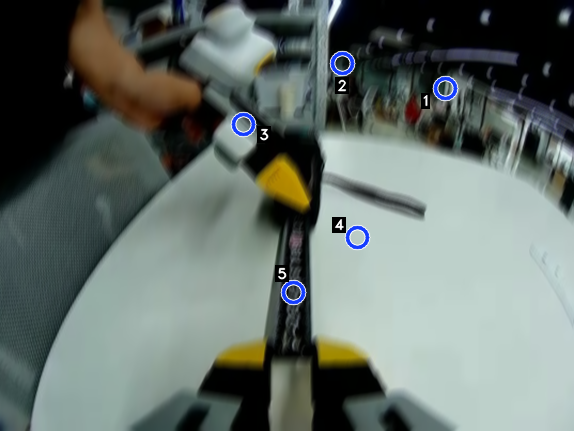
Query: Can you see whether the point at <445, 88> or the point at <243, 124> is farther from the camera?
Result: The point at <445, 88>.
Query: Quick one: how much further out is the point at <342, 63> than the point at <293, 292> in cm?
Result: ~446.0 centimeters.
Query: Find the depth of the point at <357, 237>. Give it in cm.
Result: ~21.9 centimeters.
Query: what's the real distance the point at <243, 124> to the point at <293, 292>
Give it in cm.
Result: ~13.8 centimeters.
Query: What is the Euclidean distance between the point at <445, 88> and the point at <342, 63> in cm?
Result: ~277.8 centimeters.
